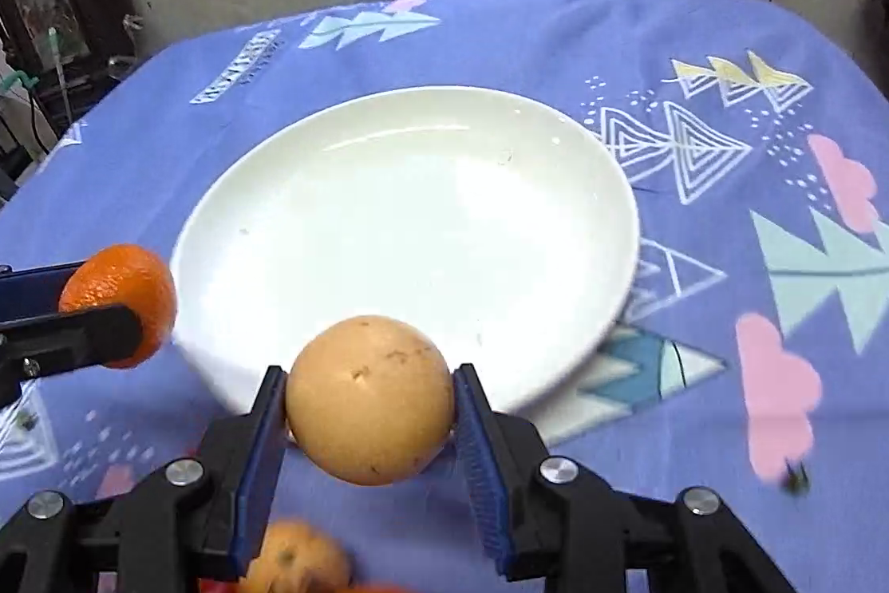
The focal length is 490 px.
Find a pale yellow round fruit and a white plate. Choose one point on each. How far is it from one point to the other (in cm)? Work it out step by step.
Pale yellow round fruit: pixel (369, 390), depth ≈ 10.3 cm
White plate: pixel (466, 214), depth ≈ 28.3 cm
Gap in the image plane ≈ 7.6 cm
Depth gap = 28.3 − 10.3 = 18.0 cm
Distance = √(gap in the image plane² + depth gap²) = √(7.6² + 18.0²) = 19.5 cm
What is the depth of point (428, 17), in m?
0.49
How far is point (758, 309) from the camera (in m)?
0.19
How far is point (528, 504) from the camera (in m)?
0.07
